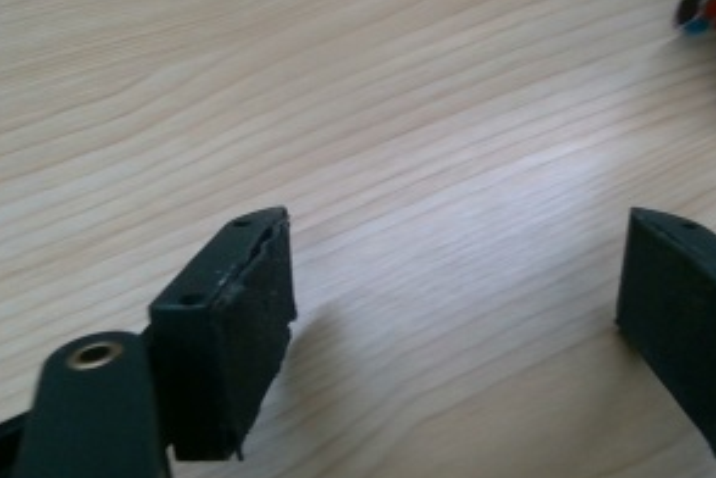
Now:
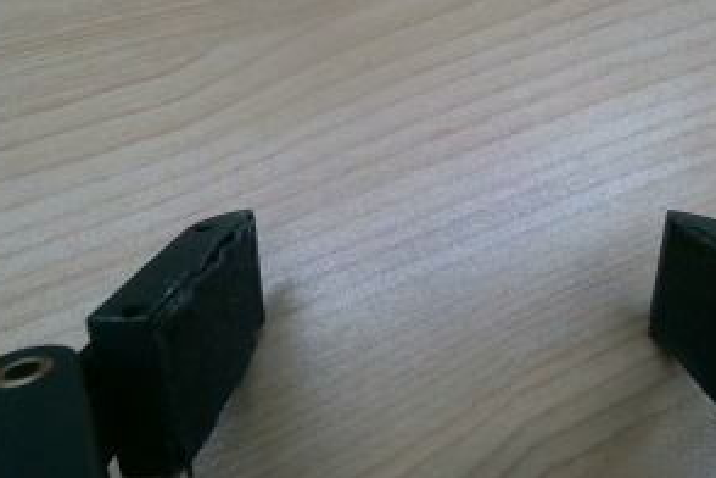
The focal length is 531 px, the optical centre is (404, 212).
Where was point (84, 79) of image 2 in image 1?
[42, 103]
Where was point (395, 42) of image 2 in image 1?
[317, 55]
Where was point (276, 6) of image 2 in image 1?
[213, 30]
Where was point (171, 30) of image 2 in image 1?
[120, 57]
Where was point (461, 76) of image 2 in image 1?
[373, 81]
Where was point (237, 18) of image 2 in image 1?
[178, 43]
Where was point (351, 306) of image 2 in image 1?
moved
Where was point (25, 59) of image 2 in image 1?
out of view
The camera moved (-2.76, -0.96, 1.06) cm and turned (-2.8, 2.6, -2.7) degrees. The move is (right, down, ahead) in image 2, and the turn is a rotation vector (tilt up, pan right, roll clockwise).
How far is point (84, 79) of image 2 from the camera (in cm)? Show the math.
Match in image 1: (42, 103)
Lens distortion: small
With the camera's turn undone = (42, 103) rotated by (2.8, -2.6, 2.7) degrees = (7, 53)
Shift in x = 7 - 84 = -77 px
Pixels from centre = 7 - 404 = -397 px
Depth = (focal length * move right - pixels from centre * move ahead) / shift = (531 * (-2.76) - (-397) * 1.06) / (-77) = (-1465.56 - (-420.82)) / (-77) = -1044.74 / (-77) = 13.6 cm
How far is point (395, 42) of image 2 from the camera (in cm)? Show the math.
Match in image 1: (317, 55)
Lens distortion: small
With the camera's turn undone = (317, 55) rotated by (2.8, -2.6, 2.7) degrees = (299, 20)
Shift in x = 299 - 395 = -96 px
Pixels from centre = 299 - 404 = -105 px
Depth = (focal length * move right - pixels from centre * move ahead) / shift = (531 * (-2.76) - (-105) * 1.06) / (-96) = (-1465.56 - (-111.3)) / (-96) = -1354.26 / (-96) = 14.1 cm
